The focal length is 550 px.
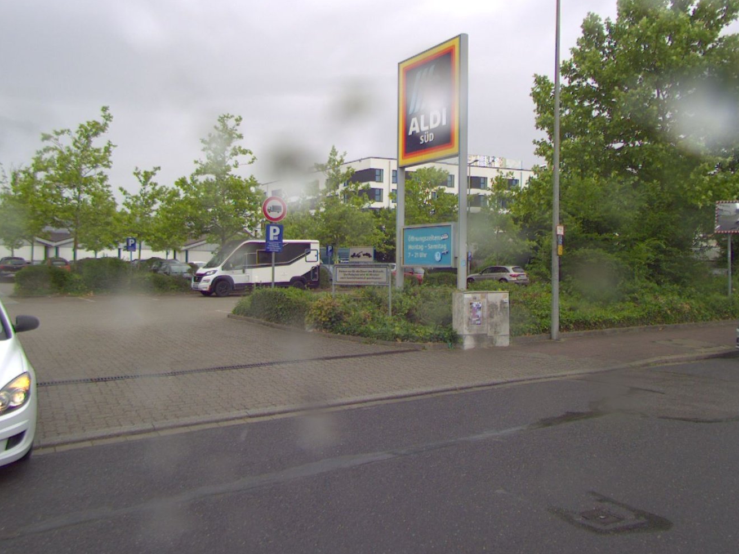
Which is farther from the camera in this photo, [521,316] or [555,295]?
[555,295]

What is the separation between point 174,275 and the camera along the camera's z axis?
2789 cm

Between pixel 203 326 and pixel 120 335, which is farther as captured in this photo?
pixel 203 326

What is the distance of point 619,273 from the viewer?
53.7ft

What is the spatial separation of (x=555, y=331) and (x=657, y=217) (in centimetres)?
1045

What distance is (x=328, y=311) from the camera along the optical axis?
37.5ft

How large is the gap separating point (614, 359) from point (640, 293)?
560 centimetres

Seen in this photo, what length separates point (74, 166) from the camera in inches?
969

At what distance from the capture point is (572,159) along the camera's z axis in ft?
65.6

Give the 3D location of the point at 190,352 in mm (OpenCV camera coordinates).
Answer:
(-2906, 1171, 8903)

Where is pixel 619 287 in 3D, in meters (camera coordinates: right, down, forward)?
(6.89, 0.27, 15.71)

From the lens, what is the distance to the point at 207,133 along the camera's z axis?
3006 cm

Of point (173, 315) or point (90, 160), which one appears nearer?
point (173, 315)

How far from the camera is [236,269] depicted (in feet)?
84.7

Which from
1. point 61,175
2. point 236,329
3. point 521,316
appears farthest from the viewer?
point 61,175

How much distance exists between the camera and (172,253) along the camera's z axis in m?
73.9

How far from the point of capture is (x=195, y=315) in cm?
1347

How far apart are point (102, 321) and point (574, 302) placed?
34.8 feet

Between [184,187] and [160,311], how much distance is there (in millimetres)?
16101

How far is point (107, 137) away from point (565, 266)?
22131mm

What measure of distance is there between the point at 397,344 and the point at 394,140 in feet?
17.7

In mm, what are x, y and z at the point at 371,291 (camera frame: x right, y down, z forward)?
(36, 357, 13807)

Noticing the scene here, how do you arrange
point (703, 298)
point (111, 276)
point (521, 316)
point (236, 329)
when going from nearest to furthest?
point (236, 329), point (521, 316), point (703, 298), point (111, 276)
